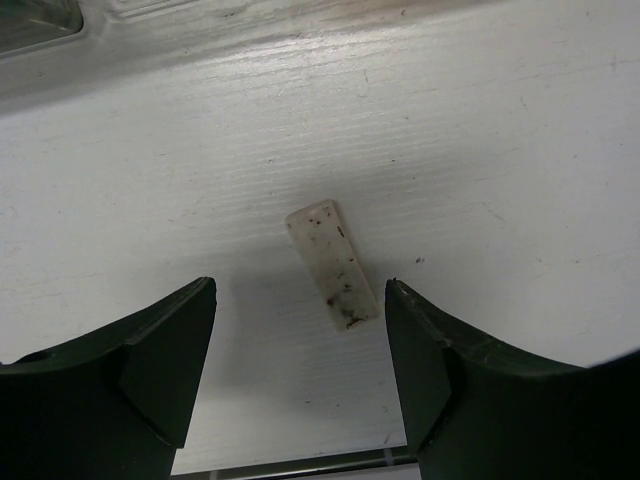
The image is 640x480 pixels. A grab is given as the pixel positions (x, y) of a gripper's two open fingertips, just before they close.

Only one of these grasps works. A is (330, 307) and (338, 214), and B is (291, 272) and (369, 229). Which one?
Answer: B

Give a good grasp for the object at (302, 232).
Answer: [[289, 281], [381, 243]]

